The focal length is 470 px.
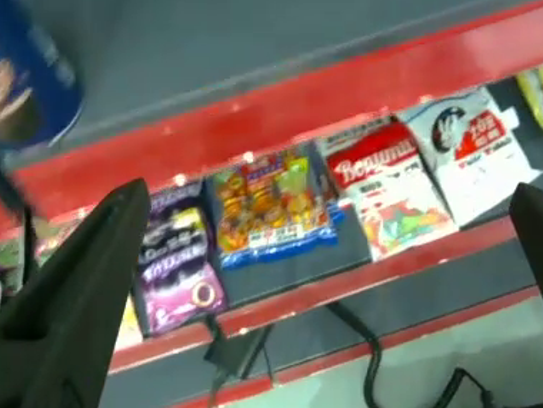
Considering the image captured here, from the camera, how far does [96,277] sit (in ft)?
0.317

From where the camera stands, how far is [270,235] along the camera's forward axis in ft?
2.094

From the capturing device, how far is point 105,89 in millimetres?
280

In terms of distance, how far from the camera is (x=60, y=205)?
28.5 centimetres

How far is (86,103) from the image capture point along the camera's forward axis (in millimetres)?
278

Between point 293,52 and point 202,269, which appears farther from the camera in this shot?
point 202,269

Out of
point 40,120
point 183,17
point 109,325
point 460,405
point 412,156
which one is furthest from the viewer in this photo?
point 460,405

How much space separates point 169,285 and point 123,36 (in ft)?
1.377

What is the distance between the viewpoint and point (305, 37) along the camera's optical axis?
269 millimetres

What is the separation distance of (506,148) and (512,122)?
0.148 ft

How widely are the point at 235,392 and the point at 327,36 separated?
34.79 inches

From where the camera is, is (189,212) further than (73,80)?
Yes

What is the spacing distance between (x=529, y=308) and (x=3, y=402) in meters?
1.125

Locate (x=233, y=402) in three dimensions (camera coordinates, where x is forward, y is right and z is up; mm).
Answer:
(1006, -80, -435)

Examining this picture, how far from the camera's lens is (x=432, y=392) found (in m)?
0.973

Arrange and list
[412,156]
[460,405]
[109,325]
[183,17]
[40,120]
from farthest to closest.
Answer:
1. [460,405]
2. [412,156]
3. [183,17]
4. [40,120]
5. [109,325]

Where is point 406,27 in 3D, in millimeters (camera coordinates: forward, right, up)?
(259, 76, 98)

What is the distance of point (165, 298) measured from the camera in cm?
64.9

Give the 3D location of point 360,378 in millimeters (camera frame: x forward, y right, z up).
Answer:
(984, 195, -379)

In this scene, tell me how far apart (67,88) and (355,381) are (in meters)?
0.896

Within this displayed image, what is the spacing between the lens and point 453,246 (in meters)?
0.640

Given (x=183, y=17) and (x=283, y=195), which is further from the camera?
(x=283, y=195)

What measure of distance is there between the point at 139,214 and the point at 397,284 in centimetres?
94.4
